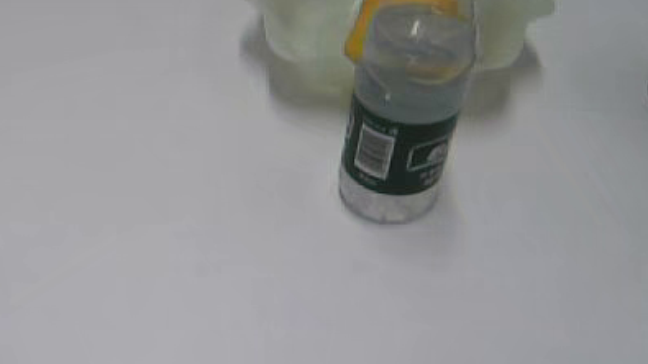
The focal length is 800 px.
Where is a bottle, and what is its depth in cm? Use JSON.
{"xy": [420, 48], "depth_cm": 39.1}
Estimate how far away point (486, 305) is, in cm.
43.3
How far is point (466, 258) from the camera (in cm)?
45.6
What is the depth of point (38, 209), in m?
0.479
